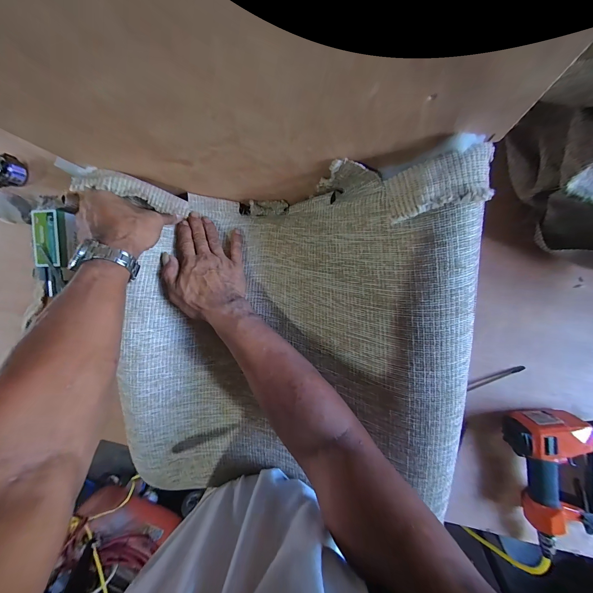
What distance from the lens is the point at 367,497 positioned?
22.2 cm

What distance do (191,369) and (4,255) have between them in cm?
67.3

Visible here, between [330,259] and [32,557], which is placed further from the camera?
[330,259]

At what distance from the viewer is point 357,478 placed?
0.237 meters

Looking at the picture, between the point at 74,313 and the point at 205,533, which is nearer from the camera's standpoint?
the point at 74,313

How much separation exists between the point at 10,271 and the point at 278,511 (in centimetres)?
87.1

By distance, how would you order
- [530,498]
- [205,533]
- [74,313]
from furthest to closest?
[530,498], [205,533], [74,313]

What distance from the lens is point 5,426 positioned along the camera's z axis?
6.92 inches

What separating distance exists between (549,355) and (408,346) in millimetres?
361

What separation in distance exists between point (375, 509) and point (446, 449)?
0.127 m

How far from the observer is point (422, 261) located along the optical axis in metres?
0.267

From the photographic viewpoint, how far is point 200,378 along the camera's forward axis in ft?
1.284

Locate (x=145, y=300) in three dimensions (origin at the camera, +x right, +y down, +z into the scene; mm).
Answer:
(-217, 5, 359)

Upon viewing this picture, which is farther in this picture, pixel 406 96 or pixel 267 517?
pixel 267 517

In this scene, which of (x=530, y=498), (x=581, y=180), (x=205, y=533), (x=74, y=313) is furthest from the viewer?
(x=530, y=498)

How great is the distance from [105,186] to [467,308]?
0.444 meters

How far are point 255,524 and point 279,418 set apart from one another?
0.104 metres

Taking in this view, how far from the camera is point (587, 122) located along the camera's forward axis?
1.110ft

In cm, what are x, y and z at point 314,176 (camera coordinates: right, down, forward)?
(2.3, -15.7, 32.7)

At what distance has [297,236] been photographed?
15.09 inches

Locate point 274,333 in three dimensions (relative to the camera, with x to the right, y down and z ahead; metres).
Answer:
(-0.030, 0.050, 0.338)

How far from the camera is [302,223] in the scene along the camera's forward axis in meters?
0.383

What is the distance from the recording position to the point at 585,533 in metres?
0.430
